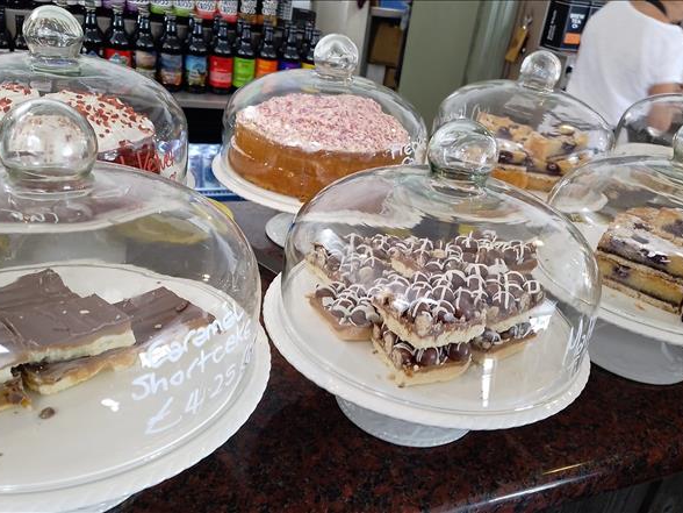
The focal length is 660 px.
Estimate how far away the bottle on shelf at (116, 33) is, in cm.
306.2
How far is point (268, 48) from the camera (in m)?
3.344
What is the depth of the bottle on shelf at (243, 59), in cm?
330.1
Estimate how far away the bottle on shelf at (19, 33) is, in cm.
289.5
